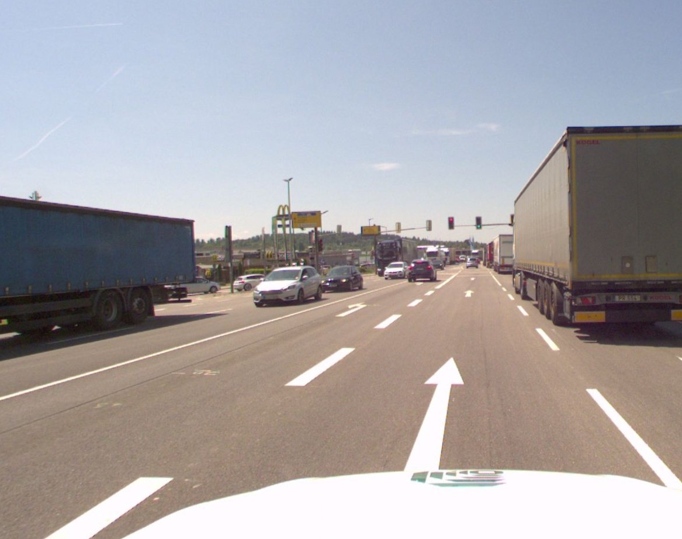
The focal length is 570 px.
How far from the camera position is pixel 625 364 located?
765cm

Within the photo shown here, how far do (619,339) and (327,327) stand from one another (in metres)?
6.40

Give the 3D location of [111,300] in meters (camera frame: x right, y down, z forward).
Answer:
(-5.79, 0.78, 16.48)

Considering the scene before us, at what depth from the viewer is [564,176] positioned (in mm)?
9991

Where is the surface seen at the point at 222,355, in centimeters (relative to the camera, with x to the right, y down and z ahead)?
(-182, 139, 989)

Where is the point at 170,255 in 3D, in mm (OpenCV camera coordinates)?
(-5096, -462, 19201)

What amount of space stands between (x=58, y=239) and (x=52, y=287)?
1115mm

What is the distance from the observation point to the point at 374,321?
1442 centimetres

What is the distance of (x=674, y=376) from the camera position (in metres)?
6.64

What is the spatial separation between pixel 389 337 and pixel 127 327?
8.43 metres

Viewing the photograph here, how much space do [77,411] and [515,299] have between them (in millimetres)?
16796

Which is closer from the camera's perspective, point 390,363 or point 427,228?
point 390,363

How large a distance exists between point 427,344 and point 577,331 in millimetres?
3438

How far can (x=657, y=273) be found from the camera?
9.21 metres

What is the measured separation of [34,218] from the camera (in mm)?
14002

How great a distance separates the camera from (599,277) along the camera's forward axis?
30.9 feet

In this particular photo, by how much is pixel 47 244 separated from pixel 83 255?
1235mm

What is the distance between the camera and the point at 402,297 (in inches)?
922

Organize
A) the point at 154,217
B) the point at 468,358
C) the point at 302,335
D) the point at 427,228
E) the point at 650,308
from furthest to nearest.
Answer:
the point at 427,228 → the point at 154,217 → the point at 302,335 → the point at 650,308 → the point at 468,358

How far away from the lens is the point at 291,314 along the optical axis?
17459 millimetres

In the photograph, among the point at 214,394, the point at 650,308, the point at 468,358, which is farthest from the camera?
the point at 650,308

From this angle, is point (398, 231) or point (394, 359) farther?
point (398, 231)

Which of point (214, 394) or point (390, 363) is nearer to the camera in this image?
point (214, 394)
